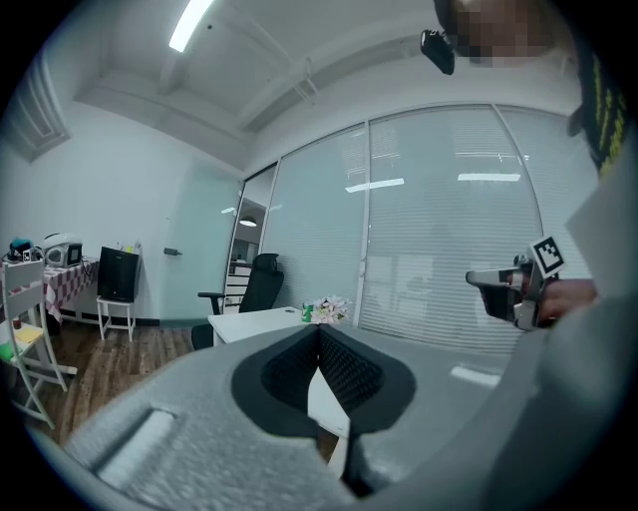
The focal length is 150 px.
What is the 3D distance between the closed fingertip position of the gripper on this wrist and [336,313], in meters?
0.62

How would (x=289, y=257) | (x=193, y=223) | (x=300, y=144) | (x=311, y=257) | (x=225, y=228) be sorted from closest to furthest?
(x=311, y=257) → (x=289, y=257) → (x=300, y=144) → (x=193, y=223) → (x=225, y=228)

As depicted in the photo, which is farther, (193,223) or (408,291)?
(193,223)

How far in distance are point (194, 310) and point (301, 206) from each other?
2.07 m

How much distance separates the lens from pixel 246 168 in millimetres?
2298

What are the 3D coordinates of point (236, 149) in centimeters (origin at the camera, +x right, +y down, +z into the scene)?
(-142.2, -179.3, 215.5)

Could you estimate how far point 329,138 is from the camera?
1305mm

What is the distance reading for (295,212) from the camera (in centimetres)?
137.0

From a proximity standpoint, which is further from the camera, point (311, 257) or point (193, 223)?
point (193, 223)

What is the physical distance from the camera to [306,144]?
4.760 feet

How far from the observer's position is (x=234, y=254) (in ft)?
7.25

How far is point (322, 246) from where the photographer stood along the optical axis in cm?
113.6

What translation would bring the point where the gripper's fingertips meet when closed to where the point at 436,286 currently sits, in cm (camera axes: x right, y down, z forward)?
(62.6, 13.9, 56.2)

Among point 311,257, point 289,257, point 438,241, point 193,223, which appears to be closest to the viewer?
point 438,241

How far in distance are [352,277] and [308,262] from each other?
1.271 feet

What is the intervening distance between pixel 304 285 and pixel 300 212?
65.5 centimetres

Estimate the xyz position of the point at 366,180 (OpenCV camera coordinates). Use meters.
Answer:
(0.352, -0.514, 1.000)

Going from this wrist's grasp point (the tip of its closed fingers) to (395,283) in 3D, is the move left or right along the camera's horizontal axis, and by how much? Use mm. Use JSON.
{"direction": "right", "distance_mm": 439}

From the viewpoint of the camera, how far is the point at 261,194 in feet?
6.69

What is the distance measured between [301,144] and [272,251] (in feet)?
4.07

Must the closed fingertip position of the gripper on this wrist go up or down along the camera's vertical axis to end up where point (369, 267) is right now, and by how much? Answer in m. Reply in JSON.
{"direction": "down", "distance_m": 0.052}

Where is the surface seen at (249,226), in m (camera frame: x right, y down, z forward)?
(-1.013, -0.374, 2.112)

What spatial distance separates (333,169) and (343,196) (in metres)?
0.31

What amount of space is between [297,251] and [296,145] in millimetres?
1305

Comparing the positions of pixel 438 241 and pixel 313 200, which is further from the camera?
pixel 313 200

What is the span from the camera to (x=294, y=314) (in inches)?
37.39

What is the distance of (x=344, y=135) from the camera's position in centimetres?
120.5
